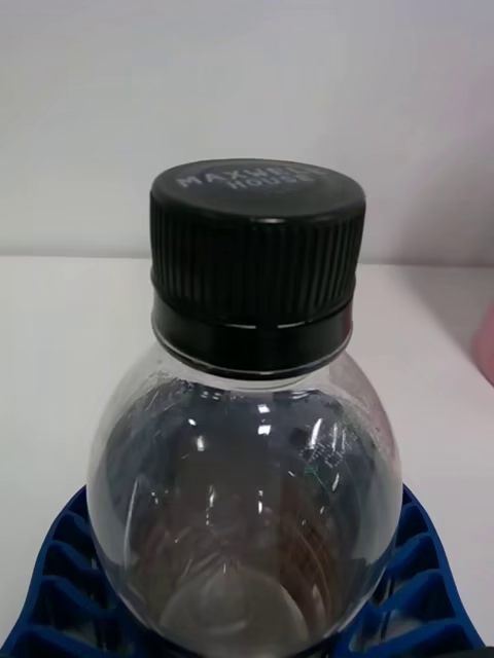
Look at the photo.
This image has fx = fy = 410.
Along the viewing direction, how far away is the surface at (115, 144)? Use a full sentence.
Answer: The estimated depth of the surface at (115, 144) from the camera is 35.6 centimetres.
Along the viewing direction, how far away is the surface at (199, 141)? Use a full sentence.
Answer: The estimated depth of the surface at (199, 141) from the camera is 35.8 centimetres.
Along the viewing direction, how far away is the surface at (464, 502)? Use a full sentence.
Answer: The estimated depth of the surface at (464, 502) from the camera is 21.9 centimetres.
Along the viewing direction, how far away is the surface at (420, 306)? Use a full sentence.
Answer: The estimated depth of the surface at (420, 306) from the camera is 38.2 centimetres.
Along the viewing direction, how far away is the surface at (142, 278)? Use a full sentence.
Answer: The estimated depth of the surface at (142, 278) from the camera is 39.2 centimetres.
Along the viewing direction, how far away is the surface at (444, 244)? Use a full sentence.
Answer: The estimated depth of the surface at (444, 244) from the camera is 43.2 centimetres.
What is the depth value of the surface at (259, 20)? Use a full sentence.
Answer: The image puts the surface at (259, 20) at a depth of 30.9 centimetres.
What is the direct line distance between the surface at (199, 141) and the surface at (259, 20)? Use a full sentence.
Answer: Measured in 3D, the distance from the surface at (199, 141) to the surface at (259, 20) is 10.1 centimetres.
